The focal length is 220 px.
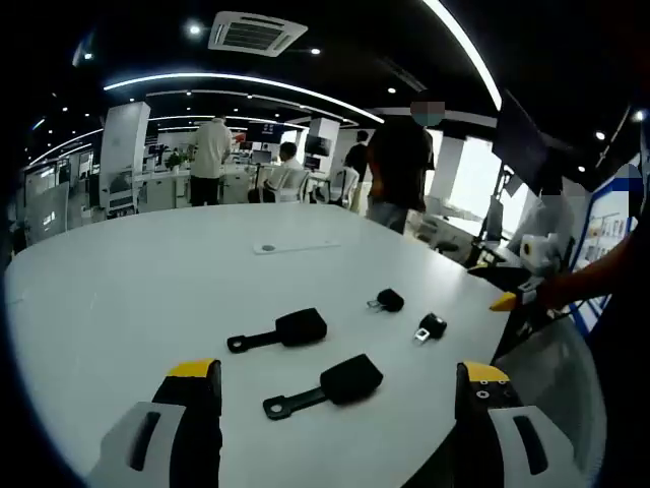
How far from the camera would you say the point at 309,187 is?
3.468 m

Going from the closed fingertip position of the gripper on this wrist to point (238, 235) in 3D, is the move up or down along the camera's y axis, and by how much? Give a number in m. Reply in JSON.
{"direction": "up", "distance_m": 0.144}

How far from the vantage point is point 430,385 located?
275 millimetres

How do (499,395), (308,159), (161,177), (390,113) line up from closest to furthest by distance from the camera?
(499,395), (161,177), (308,159), (390,113)

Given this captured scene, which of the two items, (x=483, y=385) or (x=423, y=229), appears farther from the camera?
(x=423, y=229)

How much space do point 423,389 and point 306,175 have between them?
2.745m

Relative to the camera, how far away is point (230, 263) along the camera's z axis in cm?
49.2

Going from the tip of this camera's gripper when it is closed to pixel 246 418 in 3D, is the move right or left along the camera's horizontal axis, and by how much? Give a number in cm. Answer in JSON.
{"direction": "left", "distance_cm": 11.0}

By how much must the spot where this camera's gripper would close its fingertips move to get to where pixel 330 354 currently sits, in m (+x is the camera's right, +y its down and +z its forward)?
(-0.013, 0.086, 0.198)

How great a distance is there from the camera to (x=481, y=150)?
3.282 meters

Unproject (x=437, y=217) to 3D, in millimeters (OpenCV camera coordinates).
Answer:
(1116, -489, 2177)

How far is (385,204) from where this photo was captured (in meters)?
1.366

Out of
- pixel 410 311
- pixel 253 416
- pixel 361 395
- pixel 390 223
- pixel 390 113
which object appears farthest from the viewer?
pixel 390 113

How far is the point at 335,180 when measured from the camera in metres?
2.972

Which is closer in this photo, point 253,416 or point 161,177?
point 253,416

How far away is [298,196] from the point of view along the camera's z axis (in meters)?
2.744

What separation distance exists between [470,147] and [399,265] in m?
4.524

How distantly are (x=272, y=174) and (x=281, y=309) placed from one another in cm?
243.8

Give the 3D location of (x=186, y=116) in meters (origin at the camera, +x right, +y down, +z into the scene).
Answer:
(-4.311, -4.151, 3.988)

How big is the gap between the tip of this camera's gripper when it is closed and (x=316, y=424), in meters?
0.164

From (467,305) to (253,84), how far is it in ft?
17.937

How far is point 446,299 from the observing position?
1.750 ft

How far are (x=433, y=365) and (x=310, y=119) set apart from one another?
7294 millimetres

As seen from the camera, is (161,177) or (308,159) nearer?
(161,177)

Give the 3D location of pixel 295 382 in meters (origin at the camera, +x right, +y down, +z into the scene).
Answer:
(-0.056, 0.163, 0.254)

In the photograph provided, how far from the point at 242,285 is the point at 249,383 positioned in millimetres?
238

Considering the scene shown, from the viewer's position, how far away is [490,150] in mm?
3141
